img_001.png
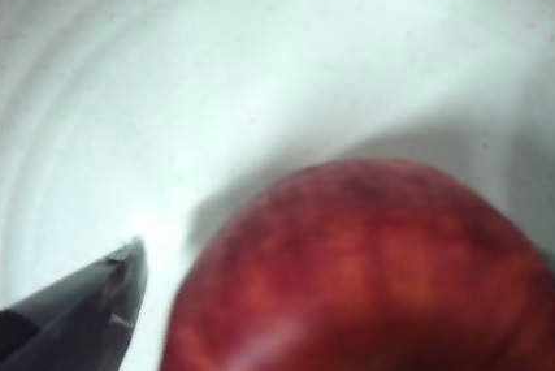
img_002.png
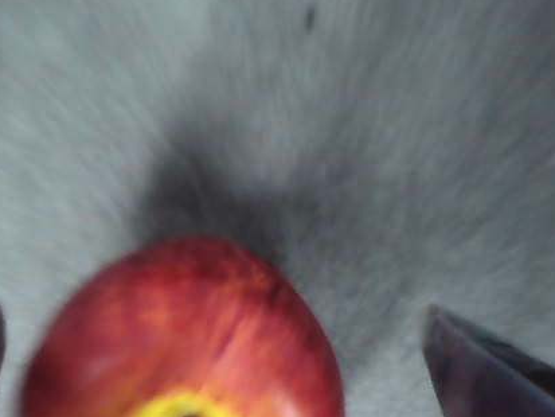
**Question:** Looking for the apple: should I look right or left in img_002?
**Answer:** left

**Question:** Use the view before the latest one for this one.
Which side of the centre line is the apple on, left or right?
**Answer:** right

